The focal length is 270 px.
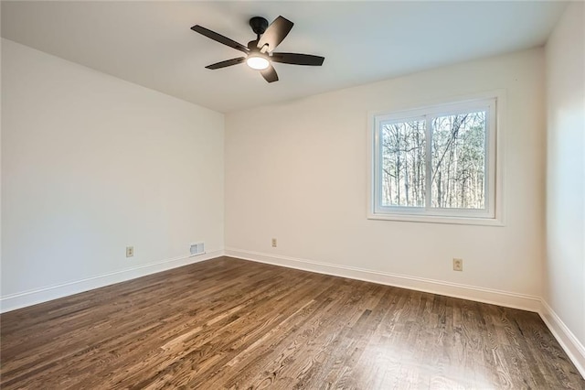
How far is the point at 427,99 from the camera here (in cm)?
290

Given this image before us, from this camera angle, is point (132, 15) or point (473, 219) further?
point (473, 219)

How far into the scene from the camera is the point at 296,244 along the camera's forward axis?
3787 millimetres

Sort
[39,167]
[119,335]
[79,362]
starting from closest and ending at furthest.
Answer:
1. [79,362]
2. [119,335]
3. [39,167]

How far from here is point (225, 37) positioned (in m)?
2.12

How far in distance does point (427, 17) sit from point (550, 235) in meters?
2.03

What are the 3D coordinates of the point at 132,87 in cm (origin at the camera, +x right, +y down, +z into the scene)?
(-198, -133, 327)

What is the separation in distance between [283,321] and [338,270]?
139 centimetres

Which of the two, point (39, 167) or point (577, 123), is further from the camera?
point (39, 167)

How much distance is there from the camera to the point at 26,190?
247cm

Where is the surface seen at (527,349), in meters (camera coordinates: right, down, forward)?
(1.61, 1.05, 1.82)

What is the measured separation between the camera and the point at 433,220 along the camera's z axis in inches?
112

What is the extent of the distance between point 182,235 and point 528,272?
13.4 ft

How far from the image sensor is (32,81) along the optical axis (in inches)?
98.6

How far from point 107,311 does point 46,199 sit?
1277mm

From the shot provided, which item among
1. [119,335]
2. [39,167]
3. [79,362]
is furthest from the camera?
[39,167]

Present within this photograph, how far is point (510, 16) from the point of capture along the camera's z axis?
198cm

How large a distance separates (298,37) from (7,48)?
2577 millimetres

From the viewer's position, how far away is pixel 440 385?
1.48 meters

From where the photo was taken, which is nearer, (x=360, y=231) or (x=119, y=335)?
(x=119, y=335)

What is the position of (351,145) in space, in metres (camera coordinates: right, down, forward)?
(0.74, -0.63, 3.35)

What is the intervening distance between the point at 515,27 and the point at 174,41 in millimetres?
2820

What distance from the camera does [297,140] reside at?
3.78m
